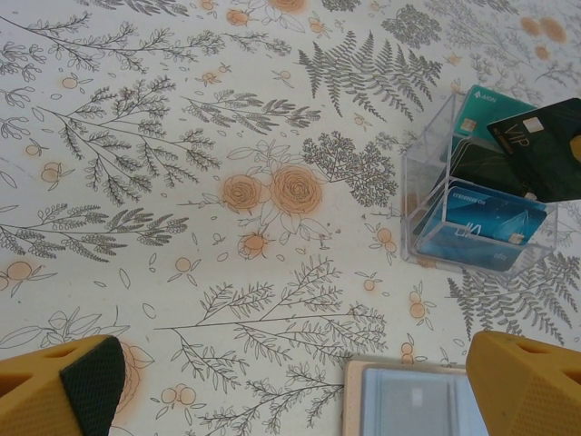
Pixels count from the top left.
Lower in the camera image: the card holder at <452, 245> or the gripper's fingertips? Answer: the gripper's fingertips
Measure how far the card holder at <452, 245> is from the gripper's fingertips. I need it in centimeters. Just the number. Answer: 20.9
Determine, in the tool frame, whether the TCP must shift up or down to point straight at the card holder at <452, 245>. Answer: down
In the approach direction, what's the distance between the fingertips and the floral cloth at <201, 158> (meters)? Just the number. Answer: 0.179
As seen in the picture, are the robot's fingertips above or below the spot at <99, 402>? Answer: above
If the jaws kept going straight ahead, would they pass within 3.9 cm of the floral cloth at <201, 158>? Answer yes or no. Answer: no
